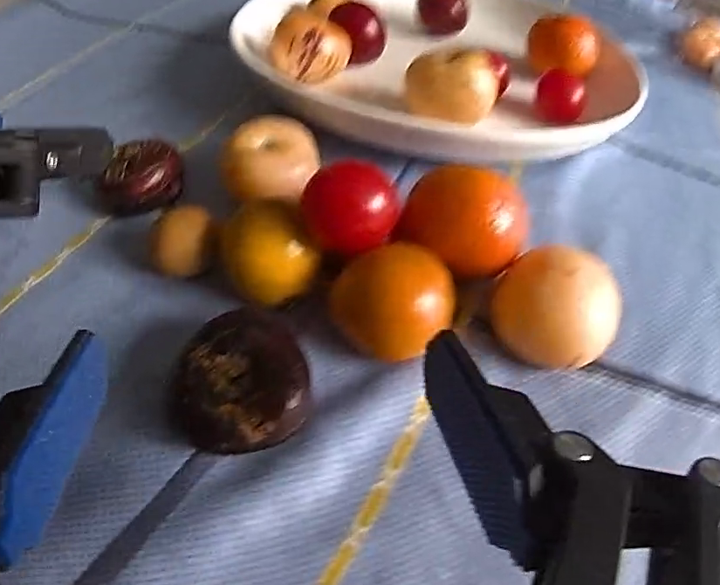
Operator: What's the camera's distance to point <643, 566>?
Robot: About 13.5 centimetres.
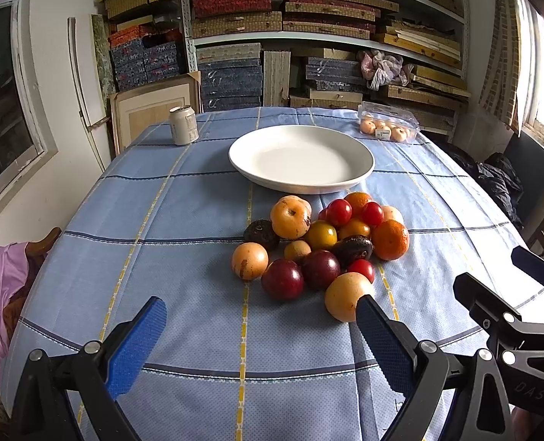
Operator: What's the camera's distance to point <379, 176>?
Robot: About 40.6 centimetres.
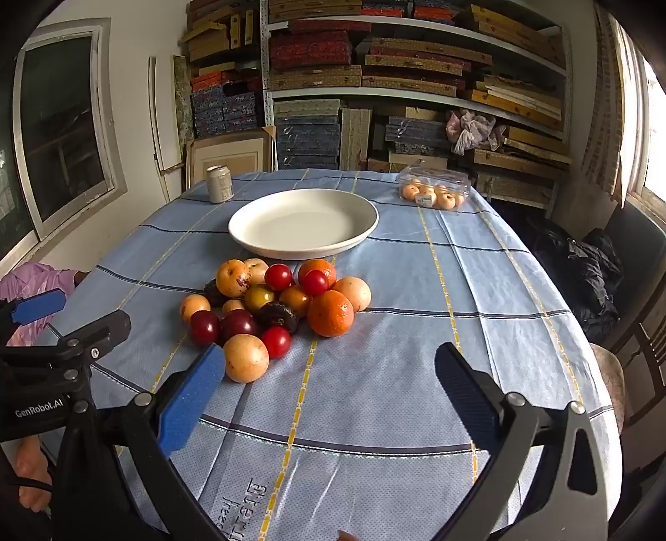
Operator: What's the camera's distance to point <321, 265>?
Robot: About 30.0 centimetres.
